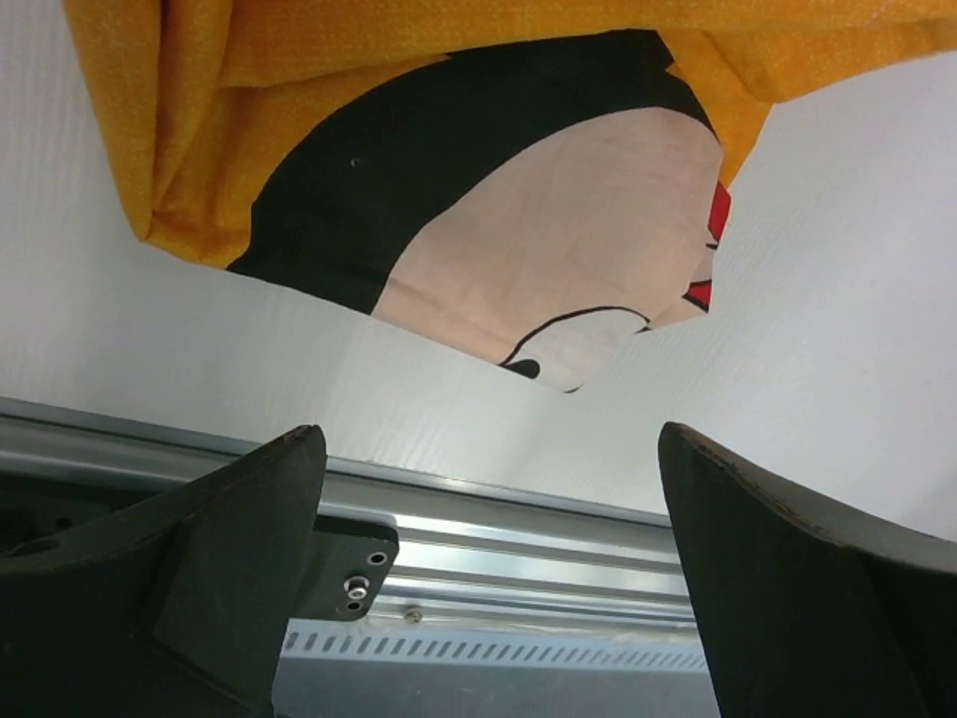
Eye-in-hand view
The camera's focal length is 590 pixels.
[request] Is the fabric near (x=494, y=187) positioned within 10mm of the gripper's forward line of sight? Return a boolean.
[reply] false
[request] Which side of the frame should the orange cloth near (x=207, y=89) be slid toward to align with the gripper?
[reply] right
